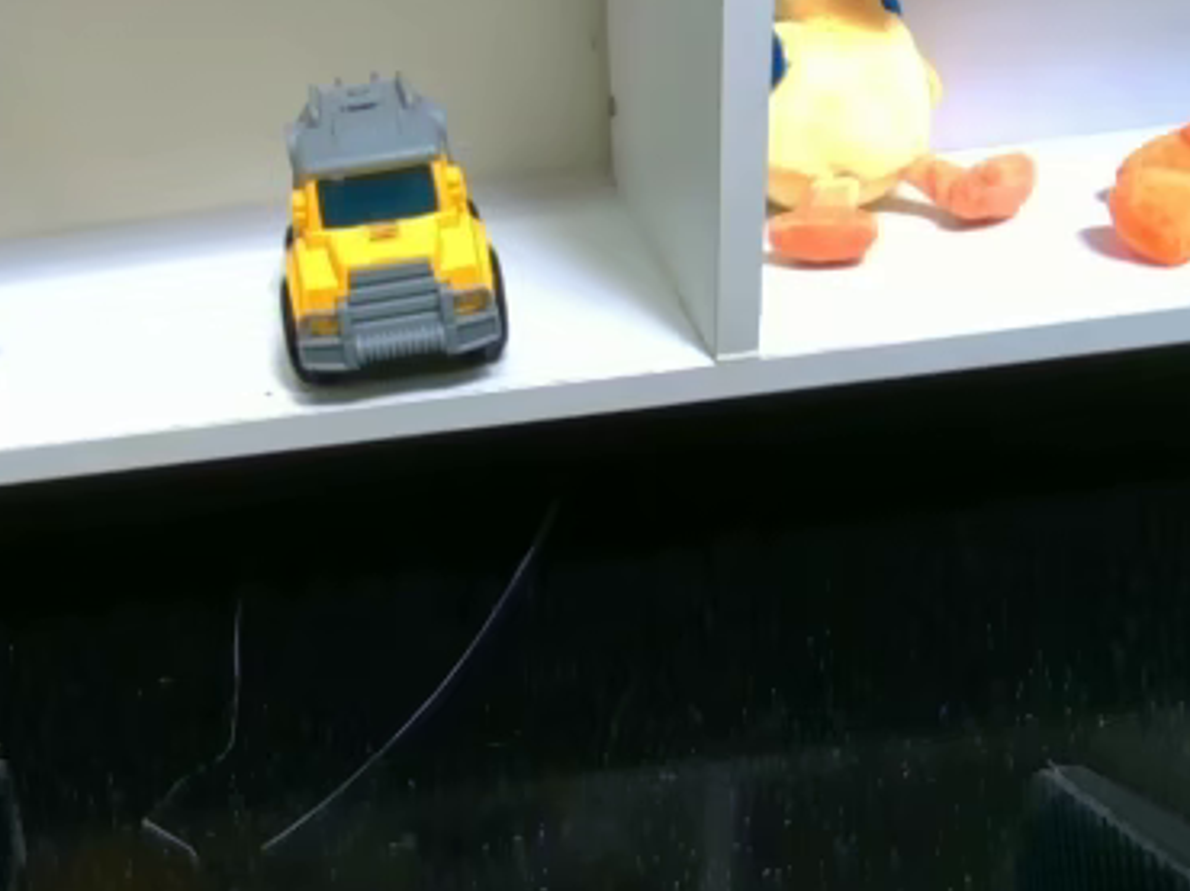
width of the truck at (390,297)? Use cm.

Maybe 5.3 cm.

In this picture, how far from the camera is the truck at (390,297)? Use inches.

10.9 in or so.

